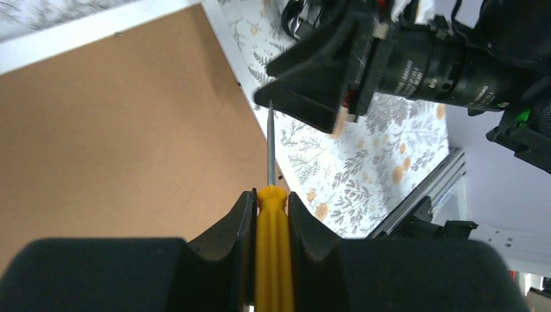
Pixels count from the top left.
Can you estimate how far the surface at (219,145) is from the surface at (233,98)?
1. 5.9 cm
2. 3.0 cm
1
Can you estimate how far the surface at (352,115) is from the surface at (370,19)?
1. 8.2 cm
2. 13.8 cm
1
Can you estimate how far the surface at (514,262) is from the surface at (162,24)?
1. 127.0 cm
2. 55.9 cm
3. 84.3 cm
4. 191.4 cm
2
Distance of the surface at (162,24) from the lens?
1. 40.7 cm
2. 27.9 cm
2
